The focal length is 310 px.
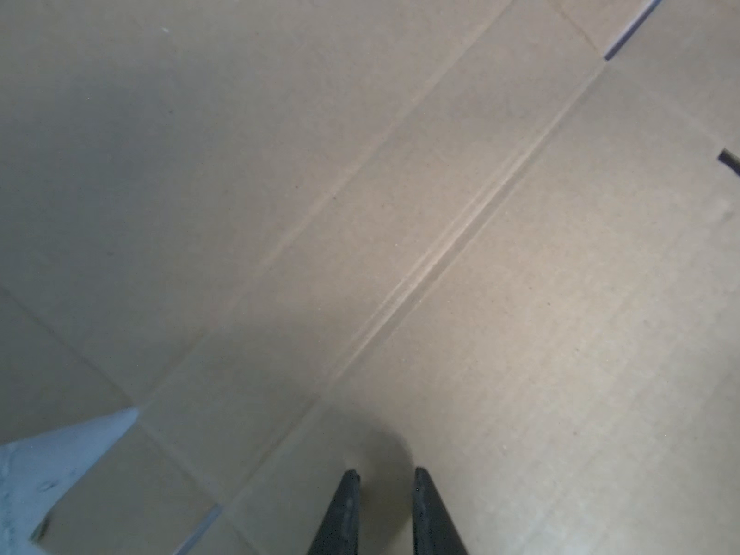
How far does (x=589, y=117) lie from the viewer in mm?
114

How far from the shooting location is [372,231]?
110 mm

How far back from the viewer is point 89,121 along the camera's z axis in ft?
0.359

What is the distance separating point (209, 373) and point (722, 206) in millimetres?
191

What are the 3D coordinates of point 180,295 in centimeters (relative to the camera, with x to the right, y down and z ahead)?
(-6.3, 0.6, 10.6)

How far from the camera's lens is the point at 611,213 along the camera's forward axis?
0.356ft

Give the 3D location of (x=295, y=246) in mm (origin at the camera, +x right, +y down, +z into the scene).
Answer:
(-26, -9, 110)

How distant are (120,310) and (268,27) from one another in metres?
0.103

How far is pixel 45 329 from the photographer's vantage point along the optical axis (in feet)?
0.337

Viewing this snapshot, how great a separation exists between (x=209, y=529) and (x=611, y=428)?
13.6cm

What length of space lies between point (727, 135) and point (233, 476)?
0.680ft

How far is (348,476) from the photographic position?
0.282ft

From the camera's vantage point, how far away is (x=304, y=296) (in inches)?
4.18

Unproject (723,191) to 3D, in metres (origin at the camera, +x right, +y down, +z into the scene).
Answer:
(0.131, -0.030, 0.112)

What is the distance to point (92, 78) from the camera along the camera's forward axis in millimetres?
111

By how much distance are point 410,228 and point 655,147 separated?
0.095m

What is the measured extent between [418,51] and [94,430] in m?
0.160

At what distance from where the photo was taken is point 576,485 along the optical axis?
0.096 m
